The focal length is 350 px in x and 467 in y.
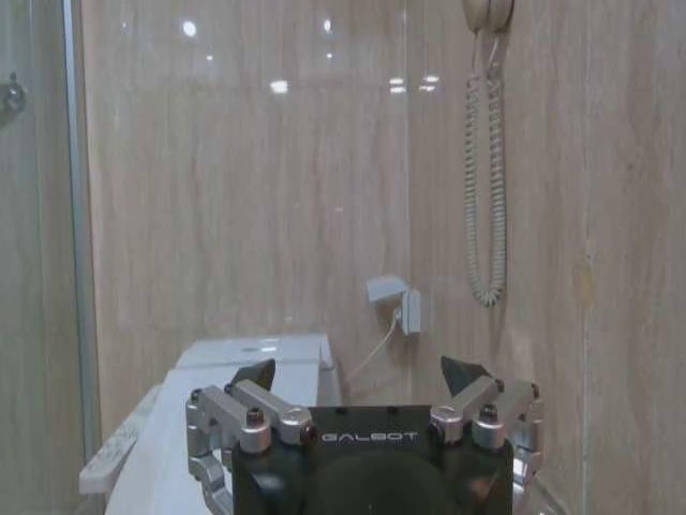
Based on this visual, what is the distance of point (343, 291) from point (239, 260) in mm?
308

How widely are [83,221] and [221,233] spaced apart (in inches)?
15.05

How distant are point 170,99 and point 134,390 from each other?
638 millimetres

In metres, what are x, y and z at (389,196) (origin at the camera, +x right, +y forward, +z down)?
(0.124, 1.010, -0.143)

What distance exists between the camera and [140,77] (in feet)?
3.19

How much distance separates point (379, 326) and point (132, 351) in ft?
2.38

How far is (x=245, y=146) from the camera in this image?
3.246 feet

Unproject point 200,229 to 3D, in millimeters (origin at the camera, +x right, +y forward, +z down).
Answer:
(-419, 992, -71)

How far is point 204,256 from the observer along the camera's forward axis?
1.00 metres

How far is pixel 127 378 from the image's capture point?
39.32 inches

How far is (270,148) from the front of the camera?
993mm

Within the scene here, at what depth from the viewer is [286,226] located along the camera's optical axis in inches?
39.54

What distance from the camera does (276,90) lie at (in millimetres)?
986

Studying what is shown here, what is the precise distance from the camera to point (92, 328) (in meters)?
0.98

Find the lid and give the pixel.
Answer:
(253, 359)
